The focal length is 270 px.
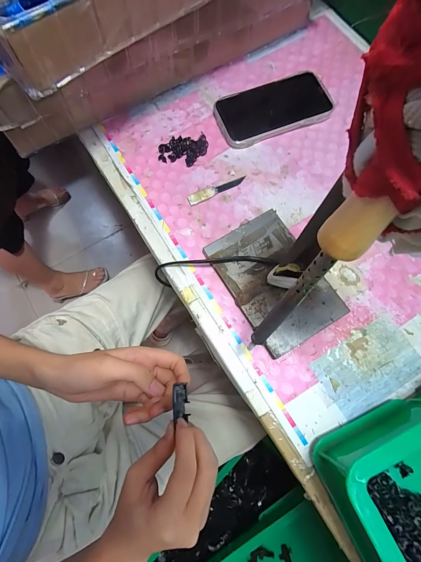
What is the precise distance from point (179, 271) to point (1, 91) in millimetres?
256

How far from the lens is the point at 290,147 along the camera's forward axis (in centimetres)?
38.4

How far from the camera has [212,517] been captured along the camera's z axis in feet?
1.87

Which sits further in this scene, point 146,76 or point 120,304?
point 120,304

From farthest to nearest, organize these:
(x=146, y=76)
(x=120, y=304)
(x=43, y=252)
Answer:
1. (x=43, y=252)
2. (x=120, y=304)
3. (x=146, y=76)

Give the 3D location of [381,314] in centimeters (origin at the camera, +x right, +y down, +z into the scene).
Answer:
(19.2, 3.9, 31.1)

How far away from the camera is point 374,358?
297 mm

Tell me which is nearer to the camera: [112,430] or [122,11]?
[122,11]

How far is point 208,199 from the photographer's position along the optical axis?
348mm

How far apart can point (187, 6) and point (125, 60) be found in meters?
0.08

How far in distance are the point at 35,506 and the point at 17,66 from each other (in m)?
0.47

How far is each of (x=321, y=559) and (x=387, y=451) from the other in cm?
52.2

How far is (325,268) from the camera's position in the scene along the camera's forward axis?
15.0 cm

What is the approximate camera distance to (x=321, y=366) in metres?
0.29

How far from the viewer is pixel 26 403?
1.143 ft

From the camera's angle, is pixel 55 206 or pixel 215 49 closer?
pixel 215 49

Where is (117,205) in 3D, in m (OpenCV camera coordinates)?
(-0.401, -0.318, 1.148)

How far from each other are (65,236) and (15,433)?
956 millimetres

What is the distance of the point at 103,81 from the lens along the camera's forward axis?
1.072ft

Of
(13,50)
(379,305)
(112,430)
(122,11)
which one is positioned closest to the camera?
(13,50)

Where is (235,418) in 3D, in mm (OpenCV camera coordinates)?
(47, 265, 499)

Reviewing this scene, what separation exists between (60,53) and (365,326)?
1.306ft

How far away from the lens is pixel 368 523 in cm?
18.3
